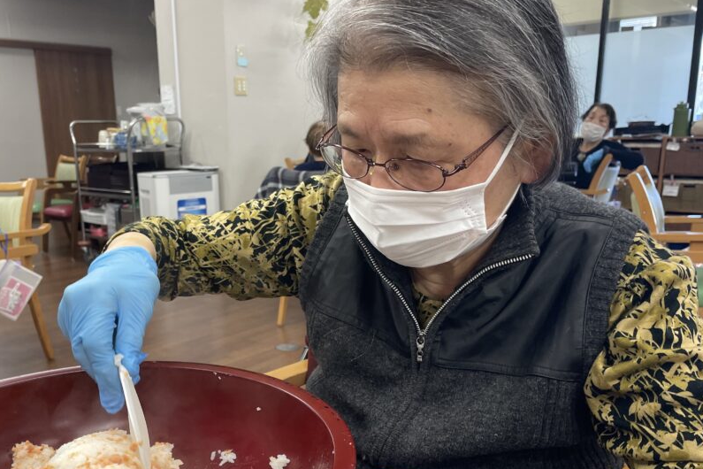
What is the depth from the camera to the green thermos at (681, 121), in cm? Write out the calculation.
Opposite edges: (684, 101), (679, 137)
True span across the view ≈ 38.3 cm
Span in pixels = sqrt((684 - 679)^2 + (137 - 101)^2) = 36 px
Focal length ≈ 620 px
Distance from the camera = focal length * true span / span in pixels = 620 * 38.3 / 36 = 659.6 cm
